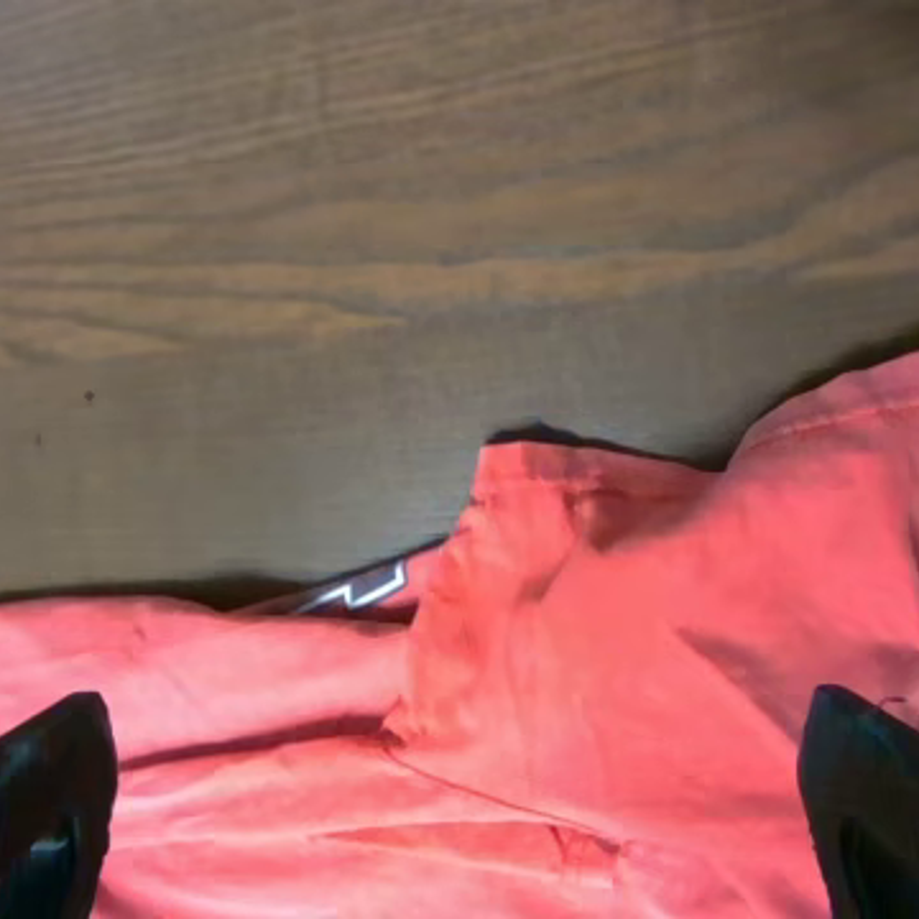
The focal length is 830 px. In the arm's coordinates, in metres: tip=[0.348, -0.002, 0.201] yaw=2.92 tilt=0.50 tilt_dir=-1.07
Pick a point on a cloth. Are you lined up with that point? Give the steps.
Cloth: pixel (506, 749)
Spot straight below the gripper: (645, 538)
Error right in the image ~ -0.045 m
Error up in the image ~ -0.076 m
Image right, in the arm's axes = (cos(yaw), sin(yaw)) = (cos(2.92), sin(2.92)) = (-0.976, 0.220)
Image up, in the arm's axes = (-sin(yaw), cos(yaw)) = (-0.220, -0.976)
Move = error right * image right + error up * image up = -0.045 * (-0.976, 0.220) + (-0.076) * (-0.220, -0.976) = (0.061, 0.064) m
Goal = tip + move = (0.348, -0.002) + (0.061, 0.064) = (0.409, 0.062) m
Distance to move = sqrt(0.061**2 + 0.064**2) = 0.088 m
Lined up (within 0.02 m)? 0.088 >= 0.02, so no
